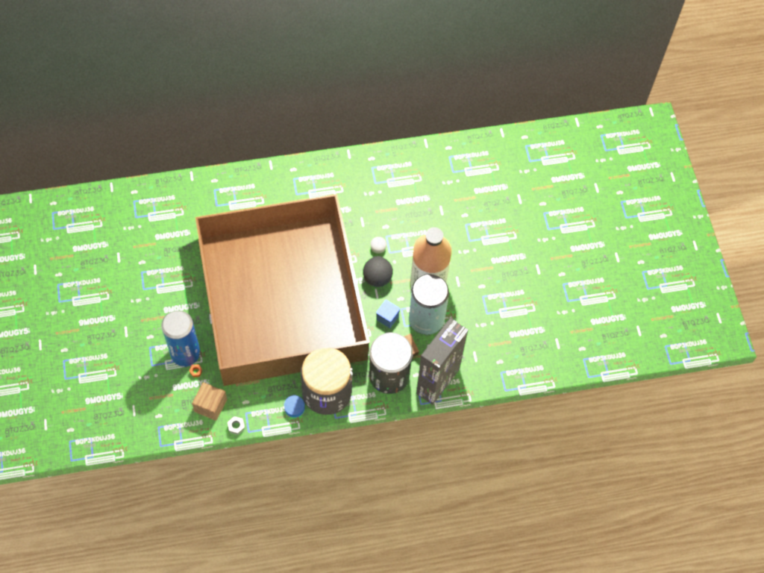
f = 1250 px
So how far away from us is the box at (441, 361) in this picture? (in feet) 7 ft.
how far away is pixel (603, 190) from the camera in this shot
(in feet) 8 ft.
What's the depth of the cube at (387, 314) in this frame? (in feet) 7 ft.
Hey, which is nearer the camera, pixel (356, 432) or pixel (321, 227)? Pixel (321, 227).
need distance the can at (180, 338) to pixel (356, 432)
(in feet) 3 ft.
What's the range from the camera to the can at (180, 338)? (in feet) 7 ft.
